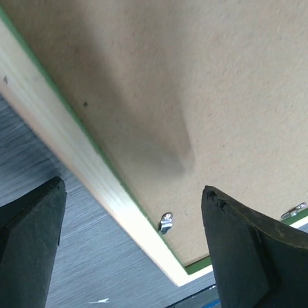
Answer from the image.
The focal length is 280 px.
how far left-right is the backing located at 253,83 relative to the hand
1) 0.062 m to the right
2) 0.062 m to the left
1) 0.062 m to the right

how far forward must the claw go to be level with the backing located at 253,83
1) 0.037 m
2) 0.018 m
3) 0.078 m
1) 0.037 m

